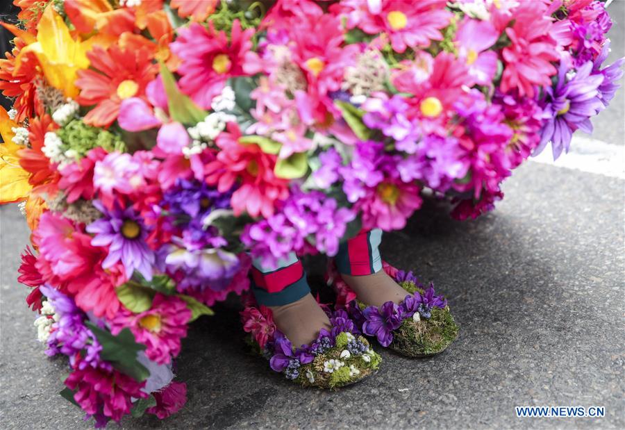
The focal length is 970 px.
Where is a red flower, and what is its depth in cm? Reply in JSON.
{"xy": [246, 174], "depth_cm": 125.5}
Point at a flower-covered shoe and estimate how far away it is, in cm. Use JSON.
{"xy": [317, 356], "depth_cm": 148.0}
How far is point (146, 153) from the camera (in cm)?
127.4
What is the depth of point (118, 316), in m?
1.291
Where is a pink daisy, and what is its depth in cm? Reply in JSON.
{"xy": [210, 59], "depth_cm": 127.7}
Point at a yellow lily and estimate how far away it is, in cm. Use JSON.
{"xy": [57, 53], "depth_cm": 132.4}
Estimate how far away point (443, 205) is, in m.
1.993
